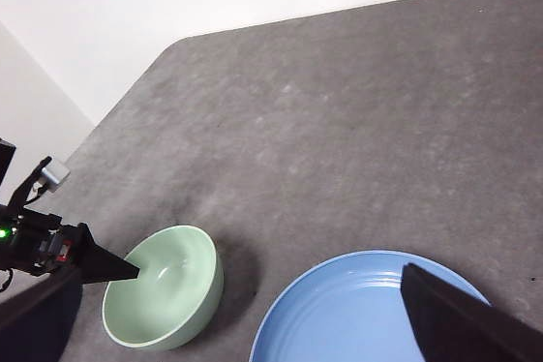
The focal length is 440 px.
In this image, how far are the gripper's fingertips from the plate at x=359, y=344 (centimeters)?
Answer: 28.7 cm.
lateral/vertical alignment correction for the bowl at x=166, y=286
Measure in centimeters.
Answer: Left by 8.7 cm and down by 23.5 cm.
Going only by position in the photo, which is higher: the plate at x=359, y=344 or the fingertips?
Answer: The fingertips.
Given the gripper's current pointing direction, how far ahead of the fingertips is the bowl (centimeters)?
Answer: 32.5 cm.
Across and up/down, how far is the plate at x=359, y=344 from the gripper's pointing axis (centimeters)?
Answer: Right by 9.9 cm and down by 19.5 cm.
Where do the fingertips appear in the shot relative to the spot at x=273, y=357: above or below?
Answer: Above.
